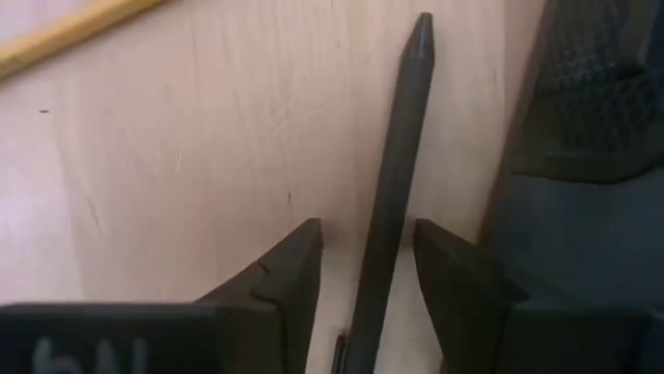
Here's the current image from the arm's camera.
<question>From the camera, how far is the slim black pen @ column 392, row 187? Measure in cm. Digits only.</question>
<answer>9.8</answer>
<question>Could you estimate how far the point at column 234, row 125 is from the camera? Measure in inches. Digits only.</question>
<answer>3.9</answer>
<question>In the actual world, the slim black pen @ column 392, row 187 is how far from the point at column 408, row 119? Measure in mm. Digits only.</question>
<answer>19</answer>
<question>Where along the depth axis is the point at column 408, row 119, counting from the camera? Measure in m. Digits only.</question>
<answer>0.094</answer>
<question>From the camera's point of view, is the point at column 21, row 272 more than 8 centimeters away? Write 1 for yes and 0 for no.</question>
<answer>1</answer>
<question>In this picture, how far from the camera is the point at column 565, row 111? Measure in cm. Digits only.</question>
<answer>8.4</answer>
